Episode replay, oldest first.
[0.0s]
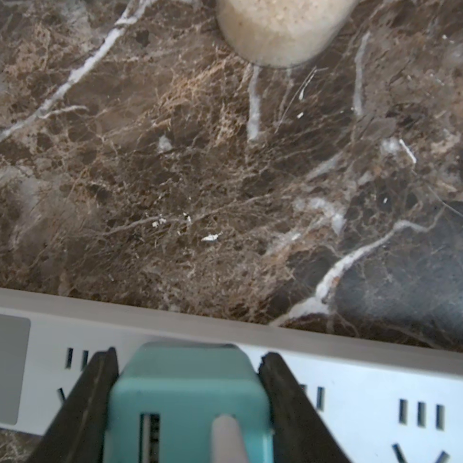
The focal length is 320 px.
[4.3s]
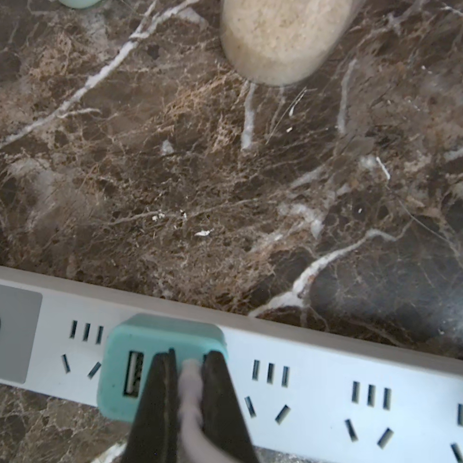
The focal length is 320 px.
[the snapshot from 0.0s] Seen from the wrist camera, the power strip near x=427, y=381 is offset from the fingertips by nine centimetres right.
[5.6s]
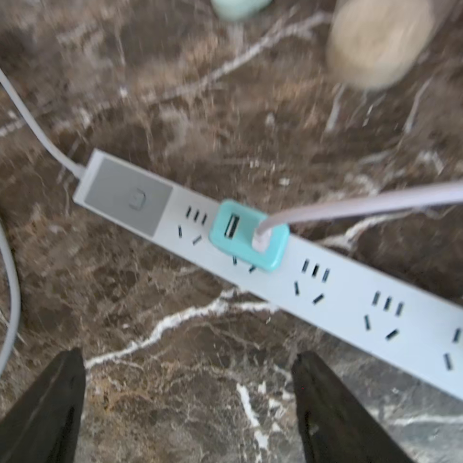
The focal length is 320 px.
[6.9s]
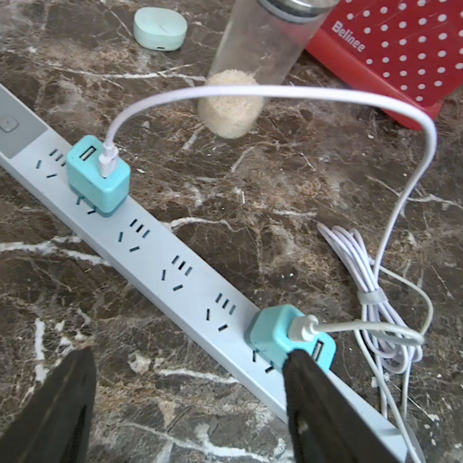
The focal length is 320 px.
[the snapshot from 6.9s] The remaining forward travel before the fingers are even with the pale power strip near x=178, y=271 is thirteen centimetres.
